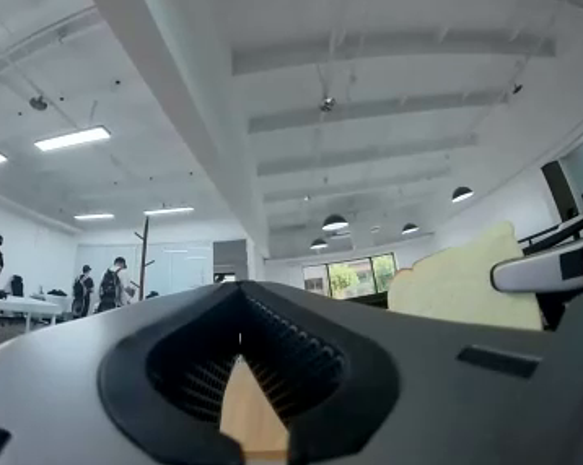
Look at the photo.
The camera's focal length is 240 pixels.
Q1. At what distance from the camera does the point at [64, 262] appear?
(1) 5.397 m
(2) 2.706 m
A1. 1

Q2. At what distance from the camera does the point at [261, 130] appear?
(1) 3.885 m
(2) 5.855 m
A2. 1

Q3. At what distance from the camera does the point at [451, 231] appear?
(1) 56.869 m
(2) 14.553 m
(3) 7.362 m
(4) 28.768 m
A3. 3

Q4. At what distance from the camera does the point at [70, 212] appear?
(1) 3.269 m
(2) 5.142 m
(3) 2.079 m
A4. 2

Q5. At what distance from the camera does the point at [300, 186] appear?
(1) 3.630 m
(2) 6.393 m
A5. 2

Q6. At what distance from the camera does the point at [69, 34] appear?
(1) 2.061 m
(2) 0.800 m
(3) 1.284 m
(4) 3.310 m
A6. 3

